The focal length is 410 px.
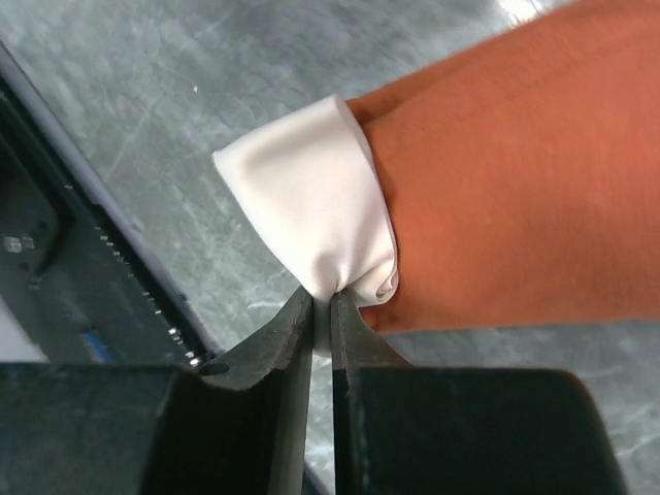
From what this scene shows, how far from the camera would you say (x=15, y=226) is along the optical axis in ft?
0.81

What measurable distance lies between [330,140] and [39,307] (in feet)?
0.81

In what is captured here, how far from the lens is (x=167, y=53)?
0.580 feet

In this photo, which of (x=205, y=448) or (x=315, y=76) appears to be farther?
(x=315, y=76)

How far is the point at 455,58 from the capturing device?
0.12 meters

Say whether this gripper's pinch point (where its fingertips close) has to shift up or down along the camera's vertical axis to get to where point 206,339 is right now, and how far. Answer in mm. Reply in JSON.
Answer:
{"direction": "down", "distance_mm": 30}

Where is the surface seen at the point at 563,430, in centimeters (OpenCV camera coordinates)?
(1.7, 1.4, 3.0)

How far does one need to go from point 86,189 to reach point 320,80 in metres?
0.16

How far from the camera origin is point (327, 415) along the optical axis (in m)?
0.05

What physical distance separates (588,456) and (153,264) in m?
0.22

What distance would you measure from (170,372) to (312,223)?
0.314ft

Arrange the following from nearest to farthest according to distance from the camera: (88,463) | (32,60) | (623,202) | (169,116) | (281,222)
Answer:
(88,463)
(623,202)
(281,222)
(169,116)
(32,60)

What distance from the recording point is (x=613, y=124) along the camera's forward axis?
0.328ft

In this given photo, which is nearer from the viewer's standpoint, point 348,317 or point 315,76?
point 348,317

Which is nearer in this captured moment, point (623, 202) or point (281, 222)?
point (623, 202)

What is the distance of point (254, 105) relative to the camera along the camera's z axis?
0.531 feet

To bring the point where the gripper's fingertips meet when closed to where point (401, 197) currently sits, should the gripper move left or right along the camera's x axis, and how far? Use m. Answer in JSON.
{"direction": "right", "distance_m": 0.026}

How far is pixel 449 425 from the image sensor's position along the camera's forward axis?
30mm

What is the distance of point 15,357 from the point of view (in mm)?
291

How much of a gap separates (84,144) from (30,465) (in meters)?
0.23

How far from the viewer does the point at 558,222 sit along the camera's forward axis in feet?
0.36

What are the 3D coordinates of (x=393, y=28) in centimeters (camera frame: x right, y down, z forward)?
(1.8, -7.1, 13.1)

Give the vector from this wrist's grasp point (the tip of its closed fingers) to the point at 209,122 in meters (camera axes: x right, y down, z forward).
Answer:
(-0.050, -0.072, 0.025)

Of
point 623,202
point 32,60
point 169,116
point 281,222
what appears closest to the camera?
point 623,202

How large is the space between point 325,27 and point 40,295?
246mm

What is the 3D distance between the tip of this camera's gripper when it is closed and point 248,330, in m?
0.06

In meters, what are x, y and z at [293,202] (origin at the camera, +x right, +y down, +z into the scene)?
(-0.014, -0.013, 0.126)
